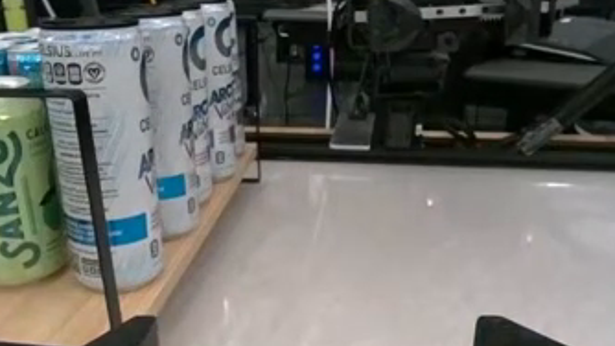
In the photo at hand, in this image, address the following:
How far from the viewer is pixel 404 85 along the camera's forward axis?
0.726 metres

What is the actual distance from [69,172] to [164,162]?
0.086m

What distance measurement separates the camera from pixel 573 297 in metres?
0.440

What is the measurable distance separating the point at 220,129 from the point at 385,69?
0.260 m

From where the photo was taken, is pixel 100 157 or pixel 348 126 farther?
pixel 348 126

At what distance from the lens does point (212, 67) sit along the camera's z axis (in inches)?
19.77

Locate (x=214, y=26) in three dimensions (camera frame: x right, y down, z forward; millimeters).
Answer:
(-77, -119, 497)

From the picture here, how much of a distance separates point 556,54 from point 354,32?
24.86 inches

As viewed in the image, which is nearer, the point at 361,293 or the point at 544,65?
the point at 361,293

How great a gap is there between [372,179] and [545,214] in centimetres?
18.2

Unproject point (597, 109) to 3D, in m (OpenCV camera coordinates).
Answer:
(0.415, -0.089, 0.908)

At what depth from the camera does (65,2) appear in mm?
2937

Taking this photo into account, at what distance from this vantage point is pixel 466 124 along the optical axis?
0.858 metres

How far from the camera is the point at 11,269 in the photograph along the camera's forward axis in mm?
347

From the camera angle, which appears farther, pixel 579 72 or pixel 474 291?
pixel 579 72

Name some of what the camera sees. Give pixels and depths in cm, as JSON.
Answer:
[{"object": "green can", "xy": [2, 177], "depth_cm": 33.2}]

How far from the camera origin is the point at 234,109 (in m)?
0.574

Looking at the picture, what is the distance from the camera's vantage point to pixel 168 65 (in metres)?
0.387
